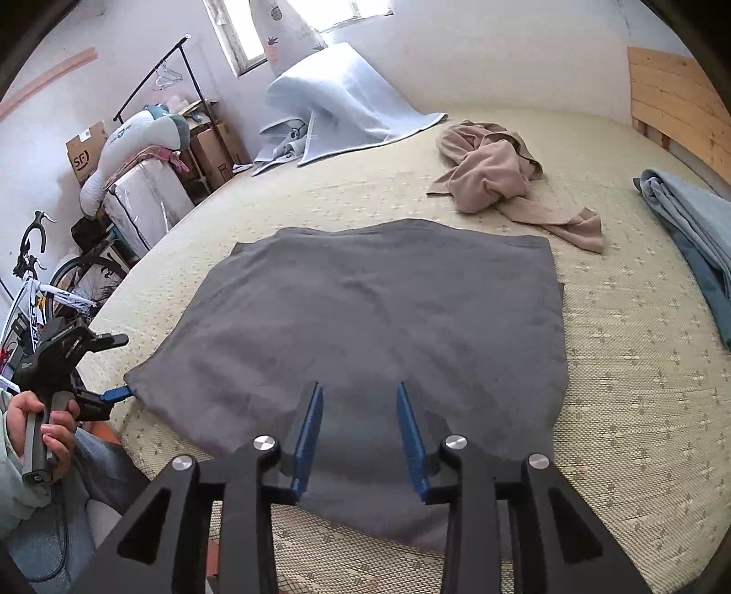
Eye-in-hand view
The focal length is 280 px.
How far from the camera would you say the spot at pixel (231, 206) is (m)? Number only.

0.749

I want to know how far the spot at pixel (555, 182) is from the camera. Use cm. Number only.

35.9

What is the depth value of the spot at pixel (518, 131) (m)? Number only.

0.587

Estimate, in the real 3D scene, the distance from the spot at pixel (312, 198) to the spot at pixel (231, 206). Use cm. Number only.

36.5

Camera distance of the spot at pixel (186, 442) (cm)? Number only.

23.2

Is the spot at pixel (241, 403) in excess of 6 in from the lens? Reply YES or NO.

YES

